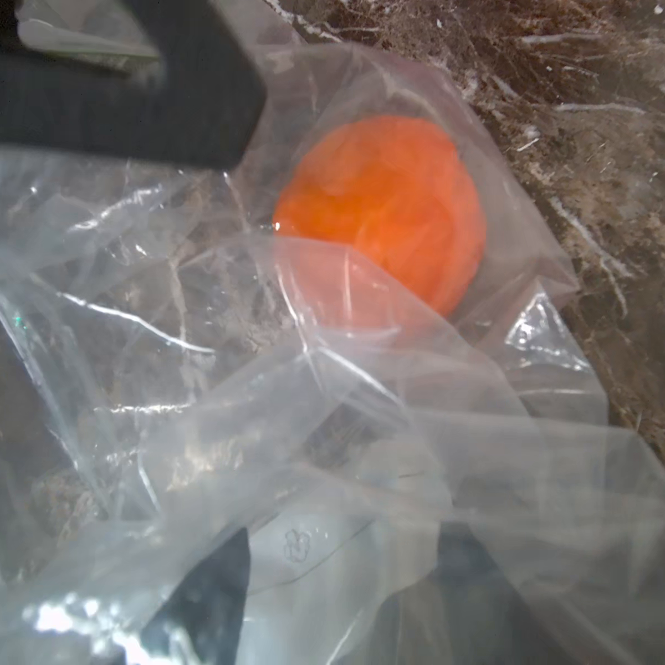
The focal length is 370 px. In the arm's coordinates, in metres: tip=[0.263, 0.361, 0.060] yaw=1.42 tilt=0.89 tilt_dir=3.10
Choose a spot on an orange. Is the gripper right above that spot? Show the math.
Orange: at (397, 211)
Spot straight below the gripper: (360, 531)
Offset right in the image ~ 0.017 m
Offset up in the image ~ 0.082 m
Image right, in the arm's axes = (cos(yaw), sin(yaw)) = (cos(1.42), sin(1.42)) = (0.150, 0.989)
Image up, in the arm's axes = (-sin(yaw), cos(yaw)) = (-0.989, 0.150)
Move = offset right * image right + offset up * image up = 0.017 * (0.150, 0.989) + 0.082 * (-0.989, 0.150) = (-0.079, 0.029) m
Goal = tip + move = (0.263, 0.361) + (-0.079, 0.029) = (0.184, 0.390) m
Length of the move = sqrt((-0.079)**2 + 0.029**2) = 0.084 m
Lined up (within 0.02 m)? 0.084 >= 0.02, so no
